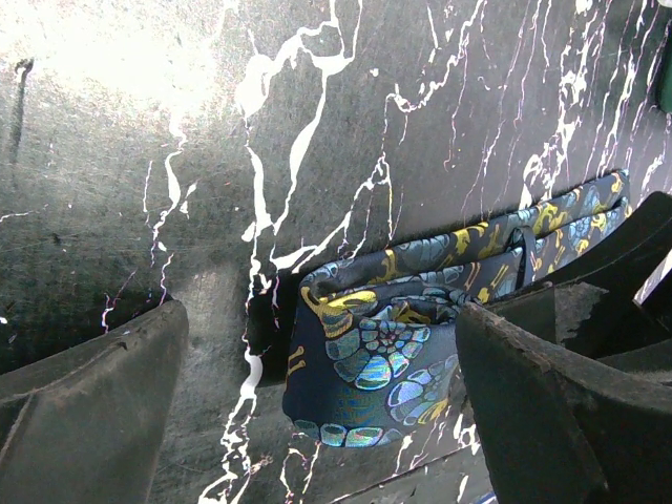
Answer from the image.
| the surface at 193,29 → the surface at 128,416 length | 10.6 centimeters |
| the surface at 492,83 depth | 24.4 centimeters |
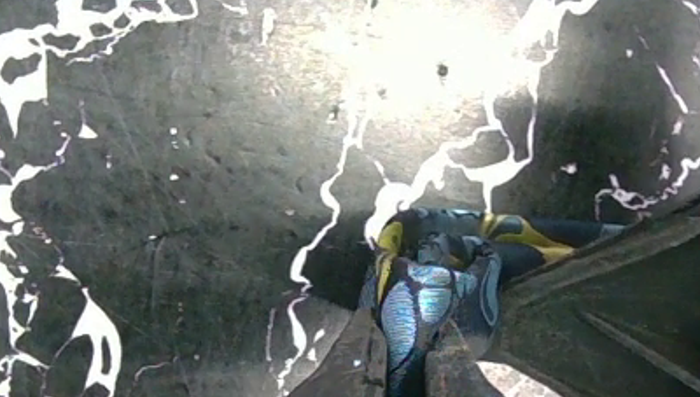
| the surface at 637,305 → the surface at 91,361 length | 14.6 centimeters |
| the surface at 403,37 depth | 21.7 centimeters |
